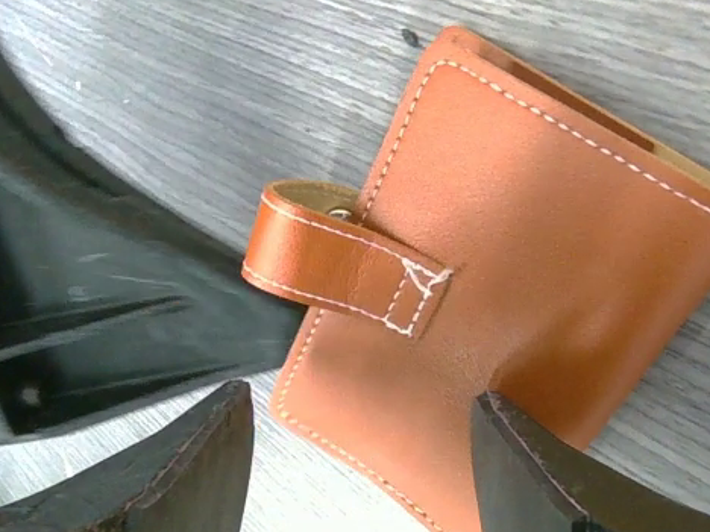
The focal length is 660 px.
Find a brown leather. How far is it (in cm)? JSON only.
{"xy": [577, 234], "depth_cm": 12.1}
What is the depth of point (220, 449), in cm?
11.9
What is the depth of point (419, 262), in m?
0.137
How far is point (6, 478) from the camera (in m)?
0.389
